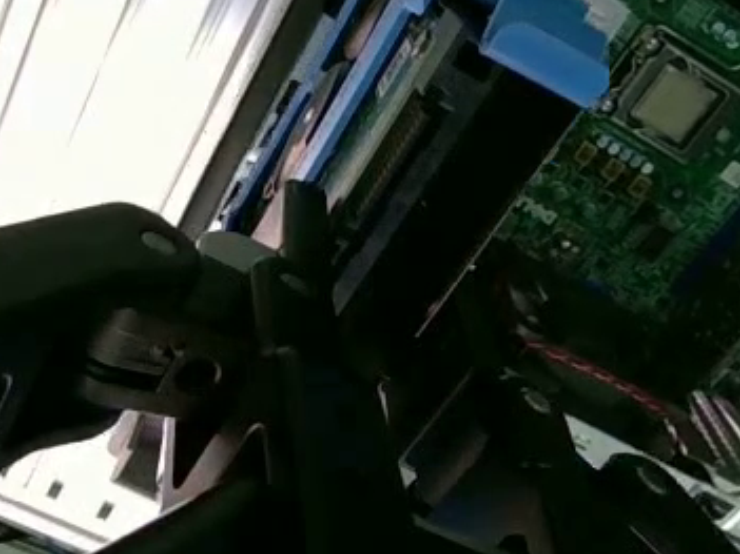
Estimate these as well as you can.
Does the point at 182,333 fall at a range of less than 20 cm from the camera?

Yes.

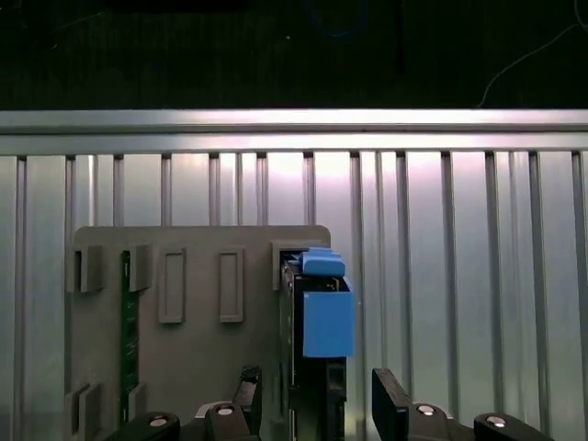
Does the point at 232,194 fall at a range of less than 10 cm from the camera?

No.

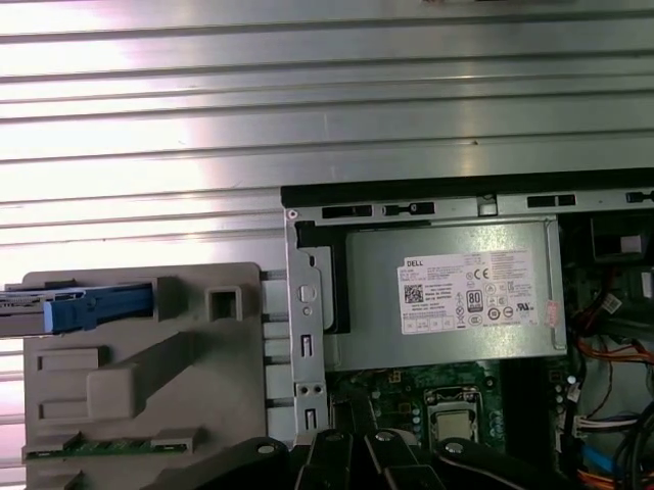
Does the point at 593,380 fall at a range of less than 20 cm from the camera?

No.

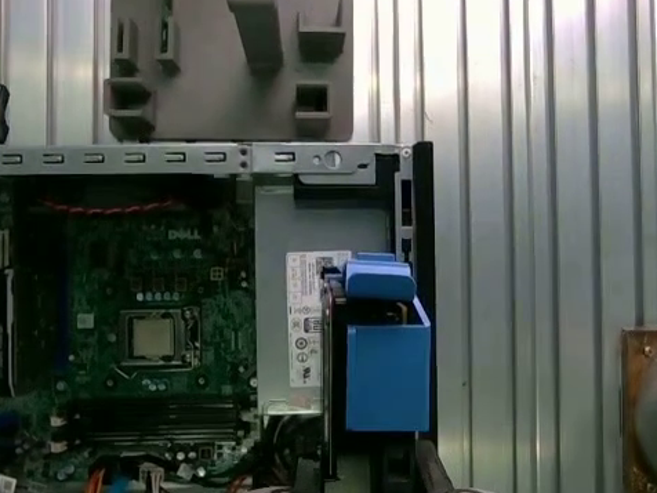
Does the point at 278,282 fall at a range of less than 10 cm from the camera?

No.

